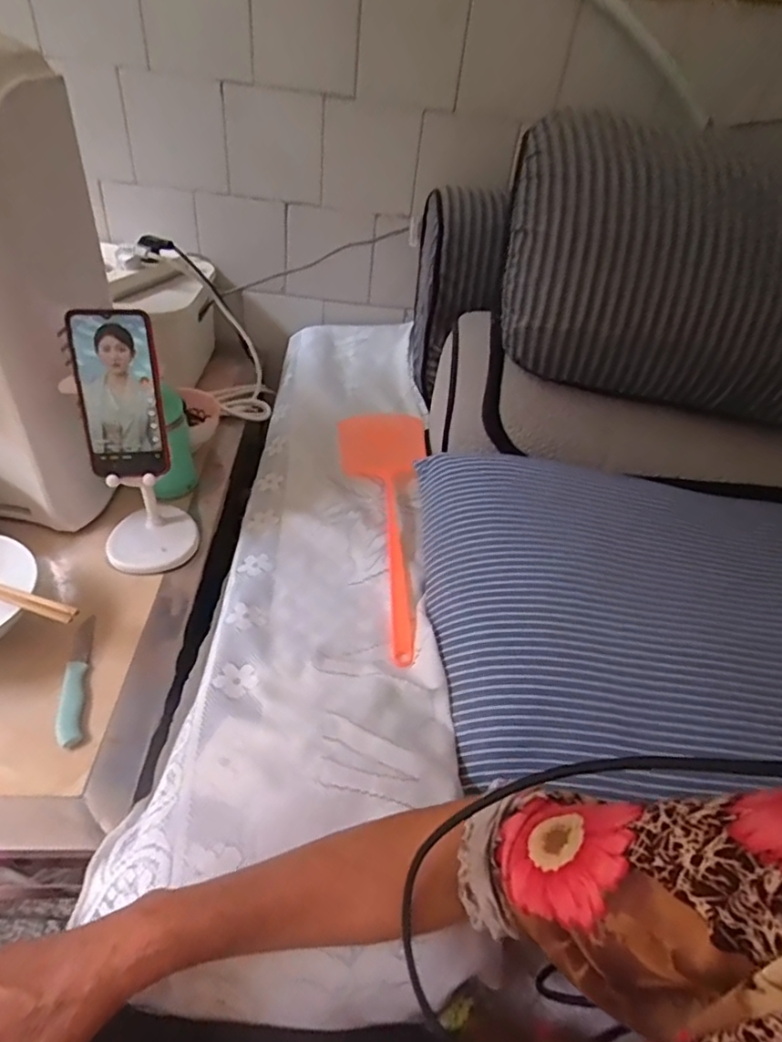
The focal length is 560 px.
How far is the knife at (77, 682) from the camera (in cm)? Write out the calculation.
Edge pixels: (82, 622), (70, 749)
Physical span across the line of sight ≈ 11.7 cm
Apparent span = √((82 - 70)² + (749 - 622)²) = 128 px
Depth = focal length × physical span / apparent span = 560 × 11.7 / 128 = 51.2 cm
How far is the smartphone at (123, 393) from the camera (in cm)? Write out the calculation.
Edge pixels: (105, 308), (133, 477)
Physical span across the line of sight ≈ 17.0 cm
Apparent span = √((133 - 105)² + (477 - 308)²) = 171 px
Depth = focal length × physical span / apparent span = 560 × 17.0 / 171 = 55.7 cm
